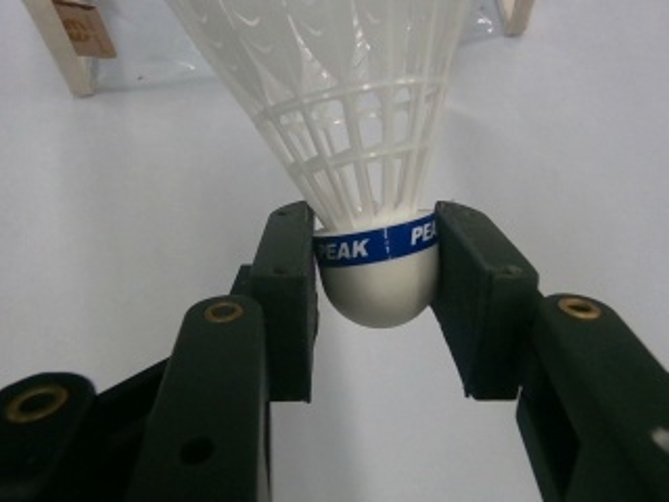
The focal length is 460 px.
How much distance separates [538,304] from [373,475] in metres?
0.160

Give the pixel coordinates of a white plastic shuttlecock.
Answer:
(375,157)

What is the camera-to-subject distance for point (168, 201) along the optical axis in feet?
0.764

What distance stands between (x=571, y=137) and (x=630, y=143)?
0.107 feet

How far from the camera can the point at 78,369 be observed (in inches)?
8.40

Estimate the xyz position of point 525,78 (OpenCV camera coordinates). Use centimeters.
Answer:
(10.7, -9.7, 25.2)

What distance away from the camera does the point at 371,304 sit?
95mm

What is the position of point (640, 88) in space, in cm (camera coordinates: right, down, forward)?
(17.3, -9.1, 25.1)

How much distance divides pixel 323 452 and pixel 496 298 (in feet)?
0.522

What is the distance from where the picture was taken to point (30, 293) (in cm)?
22.1

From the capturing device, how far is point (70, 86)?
0.237 m

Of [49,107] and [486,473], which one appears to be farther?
[49,107]

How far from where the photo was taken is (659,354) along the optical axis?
219mm

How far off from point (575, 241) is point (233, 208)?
0.177 meters

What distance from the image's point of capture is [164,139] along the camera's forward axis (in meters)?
0.240

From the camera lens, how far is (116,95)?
24.5 centimetres

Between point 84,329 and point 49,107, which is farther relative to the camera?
point 49,107
